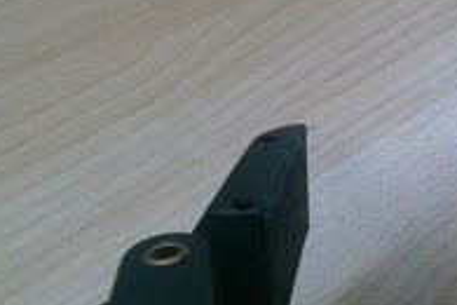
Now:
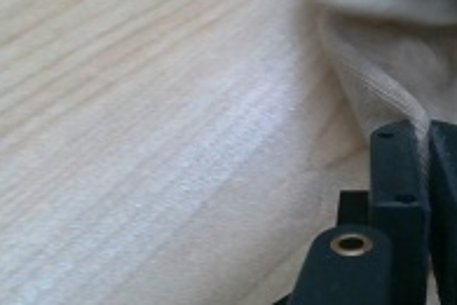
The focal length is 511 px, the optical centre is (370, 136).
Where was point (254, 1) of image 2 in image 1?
out of view
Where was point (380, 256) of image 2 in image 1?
on the gripper
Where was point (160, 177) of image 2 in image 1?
out of view
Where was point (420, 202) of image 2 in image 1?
on the gripper
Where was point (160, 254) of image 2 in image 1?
out of view
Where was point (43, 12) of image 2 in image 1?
out of view
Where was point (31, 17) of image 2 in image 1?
out of view
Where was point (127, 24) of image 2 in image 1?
out of view
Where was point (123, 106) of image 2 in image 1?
out of view
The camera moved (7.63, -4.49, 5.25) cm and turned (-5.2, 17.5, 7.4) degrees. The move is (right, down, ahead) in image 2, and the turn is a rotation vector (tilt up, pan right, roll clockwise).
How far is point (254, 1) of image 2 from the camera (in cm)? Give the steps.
In image 1: out of view, so can't triangulate
Estimated depth: about 13.7 cm
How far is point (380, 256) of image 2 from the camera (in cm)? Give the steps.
In image 1: it moves with the camera, so can't triangulate
Estimated depth: about 6.5 cm
